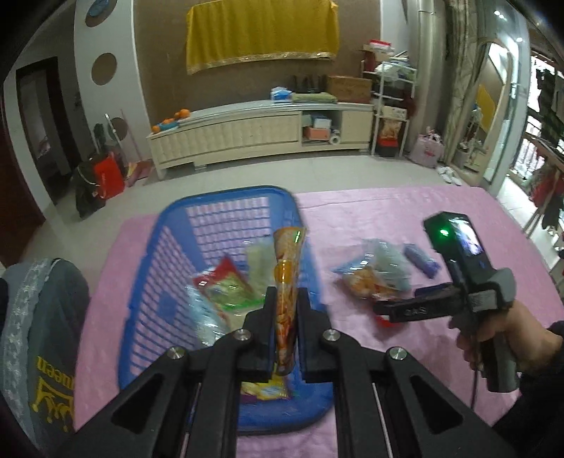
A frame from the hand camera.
### Point (132, 120) and the orange snack packet at (287, 278): which is further from the camera? Tell me briefly.
Probably point (132, 120).

### i need the depth for the blue basket at (218, 211)
Tell me briefly.
28 cm or so.

### Find the distance between the cream TV cabinet at (260, 130) and the camera. Tell me briefly.
The depth is 136 cm.

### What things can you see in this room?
There is a basket with packets in it, more packets on a pink cloth, a black gripper, a hand holding a device, a long low cabinet, a white shelf rack and a yellow cloth hanging up.

### what is distance of point (155, 100) to the camera
Tell me briefly.
I'd say 128 cm.

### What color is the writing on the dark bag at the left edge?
Yellow

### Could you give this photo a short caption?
A gripper holds a packet over a basket in a living room while a hand grips a device nearby.

